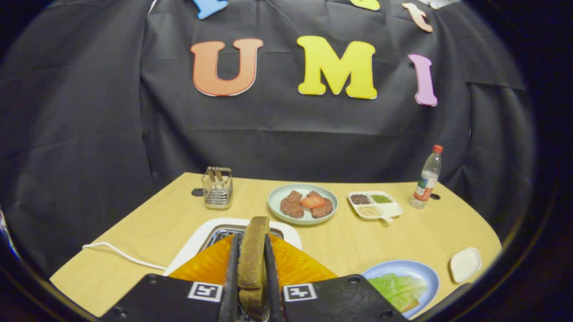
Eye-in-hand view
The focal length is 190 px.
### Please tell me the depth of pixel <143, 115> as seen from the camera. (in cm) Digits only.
61.7

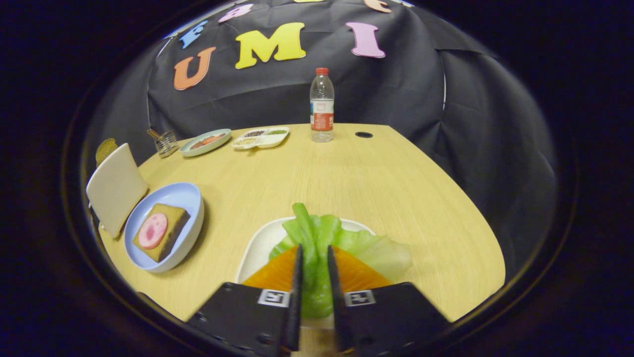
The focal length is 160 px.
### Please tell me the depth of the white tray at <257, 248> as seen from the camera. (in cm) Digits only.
15.3

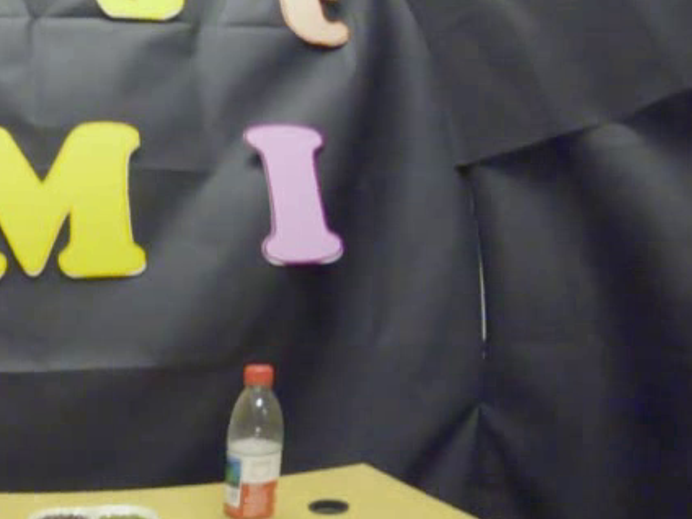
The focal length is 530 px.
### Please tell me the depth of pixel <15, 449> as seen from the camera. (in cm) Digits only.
66.5

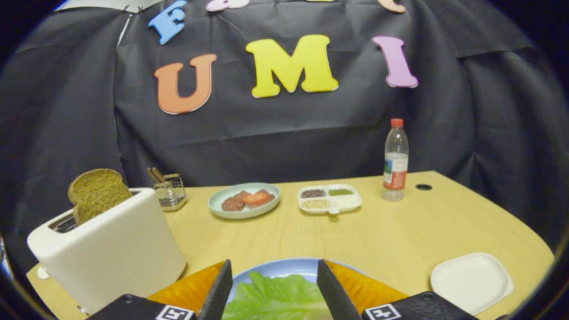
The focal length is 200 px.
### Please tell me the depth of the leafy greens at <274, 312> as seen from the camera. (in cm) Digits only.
17.2

